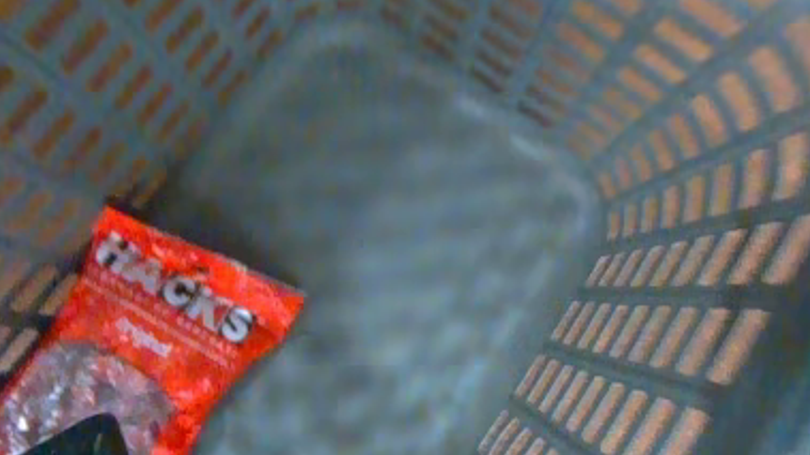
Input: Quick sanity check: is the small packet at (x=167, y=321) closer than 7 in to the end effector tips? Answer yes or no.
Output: no
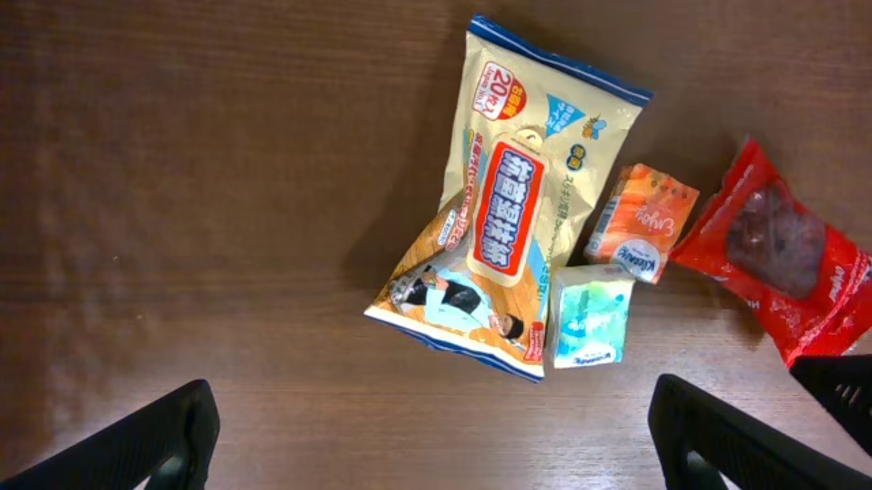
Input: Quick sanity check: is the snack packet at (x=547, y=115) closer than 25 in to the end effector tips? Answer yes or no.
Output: yes
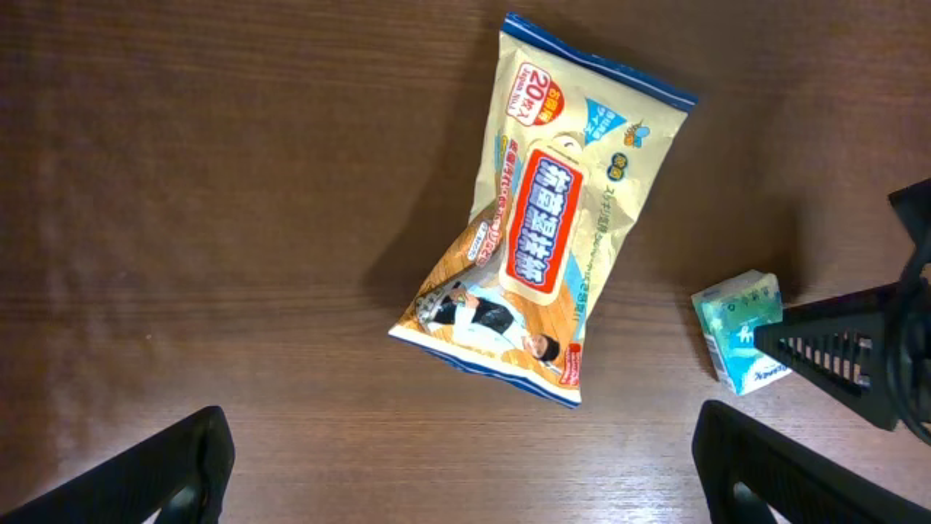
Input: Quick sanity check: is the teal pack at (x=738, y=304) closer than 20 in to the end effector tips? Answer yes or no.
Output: yes
